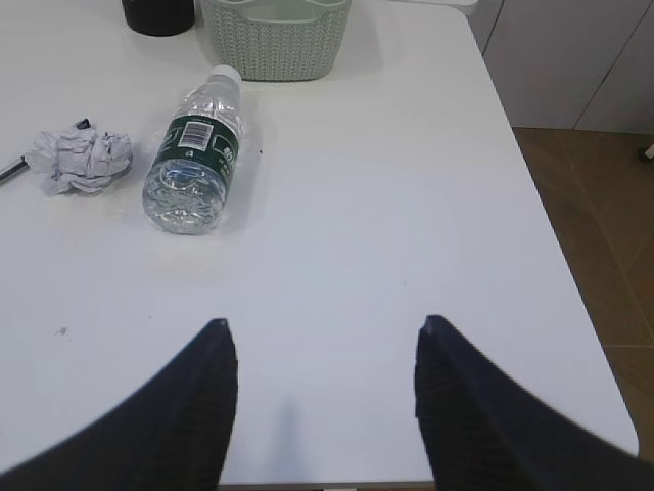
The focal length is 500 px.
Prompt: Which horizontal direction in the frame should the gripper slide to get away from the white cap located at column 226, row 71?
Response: right

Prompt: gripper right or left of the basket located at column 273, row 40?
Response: right

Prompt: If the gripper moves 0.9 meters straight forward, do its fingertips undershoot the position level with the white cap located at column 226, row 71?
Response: nope

